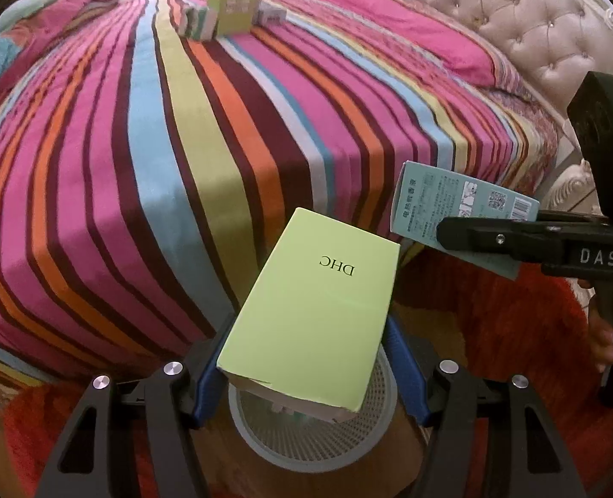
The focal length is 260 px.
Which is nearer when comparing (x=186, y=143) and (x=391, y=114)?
(x=186, y=143)

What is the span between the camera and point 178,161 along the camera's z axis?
152mm

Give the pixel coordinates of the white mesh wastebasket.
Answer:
(310,445)

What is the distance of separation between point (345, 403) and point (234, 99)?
0.217 m

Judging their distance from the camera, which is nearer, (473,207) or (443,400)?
(443,400)

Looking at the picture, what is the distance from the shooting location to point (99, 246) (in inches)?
5.16

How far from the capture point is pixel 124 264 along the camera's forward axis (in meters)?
0.147

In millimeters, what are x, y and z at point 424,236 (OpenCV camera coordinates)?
(70, -8, 146)

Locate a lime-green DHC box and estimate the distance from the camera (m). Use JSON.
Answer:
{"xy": [315, 313], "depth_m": 0.098}

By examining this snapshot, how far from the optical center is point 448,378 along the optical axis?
0.066m

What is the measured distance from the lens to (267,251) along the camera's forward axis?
0.217 m

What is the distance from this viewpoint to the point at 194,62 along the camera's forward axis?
0.695 feet

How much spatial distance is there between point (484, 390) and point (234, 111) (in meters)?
0.223

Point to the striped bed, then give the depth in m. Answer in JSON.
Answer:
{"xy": [140, 146], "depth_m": 0.149}

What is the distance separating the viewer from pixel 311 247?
115mm

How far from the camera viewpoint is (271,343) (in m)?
0.088

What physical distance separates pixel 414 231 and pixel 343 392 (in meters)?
0.104

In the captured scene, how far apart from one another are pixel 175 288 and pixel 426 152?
10.22 inches

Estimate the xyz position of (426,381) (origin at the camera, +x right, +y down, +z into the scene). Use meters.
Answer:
(0.037, 0.041, 0.067)

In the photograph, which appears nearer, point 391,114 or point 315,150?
point 315,150
